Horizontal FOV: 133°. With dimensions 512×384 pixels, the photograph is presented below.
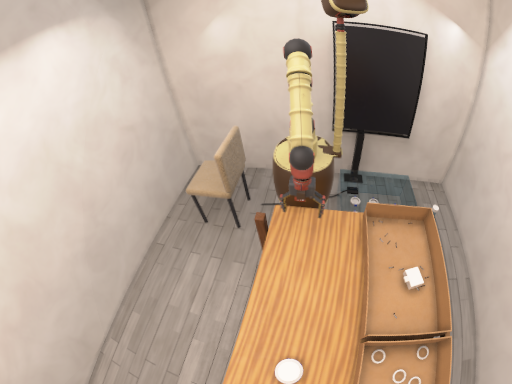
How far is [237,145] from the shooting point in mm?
1754

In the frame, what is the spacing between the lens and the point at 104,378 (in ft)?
3.618

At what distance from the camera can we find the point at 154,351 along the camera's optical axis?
1329mm

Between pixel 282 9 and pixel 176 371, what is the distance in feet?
9.661

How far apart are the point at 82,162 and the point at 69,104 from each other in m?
0.445

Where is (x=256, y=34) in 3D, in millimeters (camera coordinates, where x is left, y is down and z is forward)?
(-4, -1345, 1558)

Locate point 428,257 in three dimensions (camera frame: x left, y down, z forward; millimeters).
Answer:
(-898, 341, 872)

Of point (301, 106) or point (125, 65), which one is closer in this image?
point (301, 106)

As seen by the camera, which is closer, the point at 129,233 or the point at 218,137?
the point at 129,233

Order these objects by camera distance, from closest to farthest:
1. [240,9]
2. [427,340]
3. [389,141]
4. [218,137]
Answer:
[427,340] < [240,9] < [389,141] < [218,137]

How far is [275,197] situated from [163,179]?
1.227m

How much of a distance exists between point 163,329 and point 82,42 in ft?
7.703

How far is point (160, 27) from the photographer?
5.304 ft

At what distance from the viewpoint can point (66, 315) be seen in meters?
1.056

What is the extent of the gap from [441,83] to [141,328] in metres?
3.420

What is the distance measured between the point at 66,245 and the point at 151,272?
2.928ft

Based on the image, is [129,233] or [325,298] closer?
[325,298]

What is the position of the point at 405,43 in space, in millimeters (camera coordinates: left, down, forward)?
(-1172, -1164, 1175)

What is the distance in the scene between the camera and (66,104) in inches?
41.40

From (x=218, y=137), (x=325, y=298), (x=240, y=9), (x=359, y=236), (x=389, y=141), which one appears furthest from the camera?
(x=218, y=137)

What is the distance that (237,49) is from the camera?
1697mm

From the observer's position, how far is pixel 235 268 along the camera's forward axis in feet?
5.952

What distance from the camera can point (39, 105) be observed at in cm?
84.6
